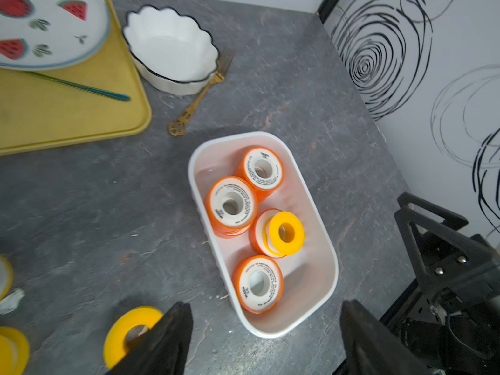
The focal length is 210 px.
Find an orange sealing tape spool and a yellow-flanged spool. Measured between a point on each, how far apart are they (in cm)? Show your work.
Orange sealing tape spool: pixel (260, 168), depth ≈ 33.1 cm
Yellow-flanged spool: pixel (143, 315), depth ≈ 23.4 cm
Gap across the image ≈ 20.3 cm
Depth gap = 33.1 − 23.4 = 9.7 cm
Straight-line distance = √(gap across the image² + depth gap²) = √(20.3² + 9.7²) = 22.5 cm
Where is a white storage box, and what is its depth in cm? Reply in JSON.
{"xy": [309, 268], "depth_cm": 35.0}
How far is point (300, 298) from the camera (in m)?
0.31
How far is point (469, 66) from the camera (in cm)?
46.3
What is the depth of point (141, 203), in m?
0.29
